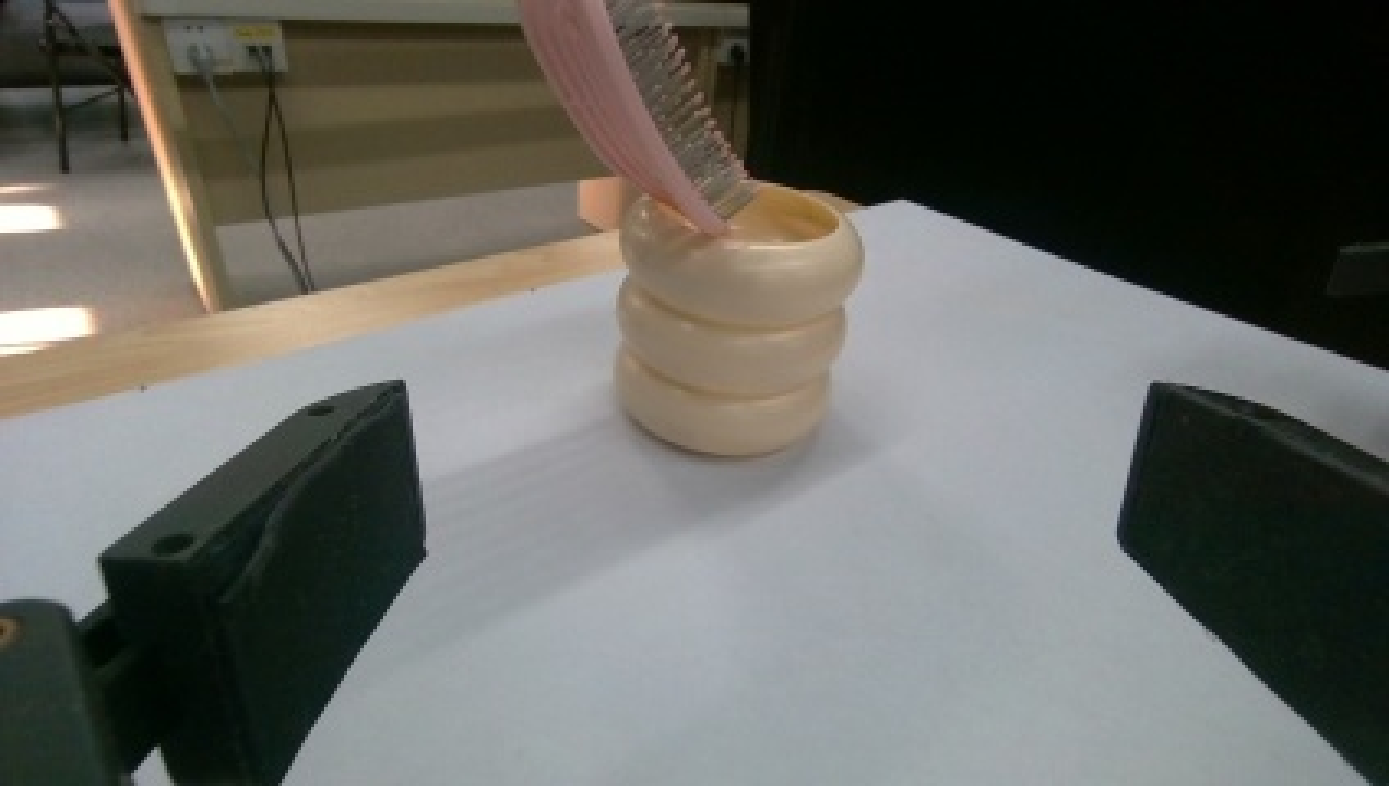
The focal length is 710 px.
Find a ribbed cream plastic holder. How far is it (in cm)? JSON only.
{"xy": [732, 299], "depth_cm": 27.1}
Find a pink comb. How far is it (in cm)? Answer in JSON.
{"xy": [604, 44], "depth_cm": 20.8}
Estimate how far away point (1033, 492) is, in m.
0.32
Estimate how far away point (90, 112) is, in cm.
290.6
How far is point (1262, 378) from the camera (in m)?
0.43
